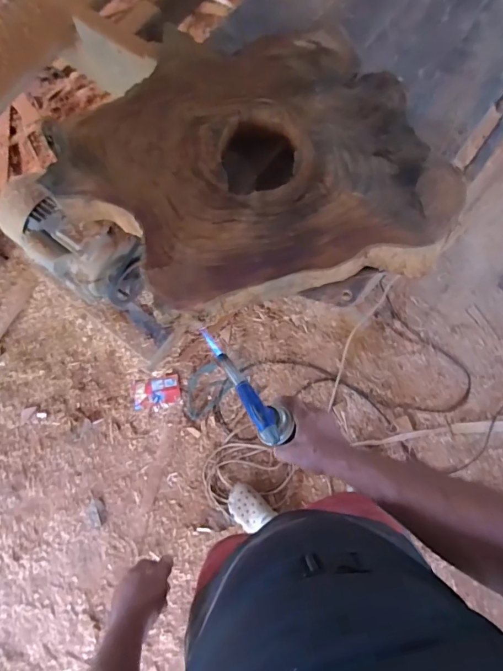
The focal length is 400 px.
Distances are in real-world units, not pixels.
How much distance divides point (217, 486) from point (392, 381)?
0.741 metres

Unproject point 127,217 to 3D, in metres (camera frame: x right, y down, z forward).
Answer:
(-0.225, -0.214, 0.729)

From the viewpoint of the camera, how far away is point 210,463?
4.593 ft

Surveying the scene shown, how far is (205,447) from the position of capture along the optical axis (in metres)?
1.414

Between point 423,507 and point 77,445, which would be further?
point 77,445

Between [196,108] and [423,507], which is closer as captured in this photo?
[423,507]

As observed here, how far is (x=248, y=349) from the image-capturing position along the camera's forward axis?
60.12 inches

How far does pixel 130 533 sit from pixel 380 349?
108.6 centimetres

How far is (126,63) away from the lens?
1056 millimetres

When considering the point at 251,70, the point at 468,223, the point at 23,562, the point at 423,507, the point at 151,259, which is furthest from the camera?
the point at 468,223

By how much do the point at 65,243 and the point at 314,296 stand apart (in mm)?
774

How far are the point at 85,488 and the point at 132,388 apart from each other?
0.367 m

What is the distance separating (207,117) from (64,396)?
1.124 meters

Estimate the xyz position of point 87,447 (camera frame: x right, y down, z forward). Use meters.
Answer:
(-0.576, 0.395, 1.412)

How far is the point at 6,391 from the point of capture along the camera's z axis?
1475 mm

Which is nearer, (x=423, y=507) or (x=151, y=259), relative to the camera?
(x=423, y=507)

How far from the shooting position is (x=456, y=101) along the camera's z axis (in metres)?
0.883

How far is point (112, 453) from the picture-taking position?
1.409 metres

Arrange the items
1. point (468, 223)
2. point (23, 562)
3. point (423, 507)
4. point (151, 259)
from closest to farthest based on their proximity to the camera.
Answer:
point (423, 507), point (151, 259), point (23, 562), point (468, 223)

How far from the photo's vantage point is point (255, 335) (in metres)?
1.530

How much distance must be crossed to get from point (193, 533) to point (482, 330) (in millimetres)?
1300

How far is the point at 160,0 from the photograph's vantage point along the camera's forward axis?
3.481ft

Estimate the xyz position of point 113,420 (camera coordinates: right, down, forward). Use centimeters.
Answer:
(-49.4, 30.6, 144.0)
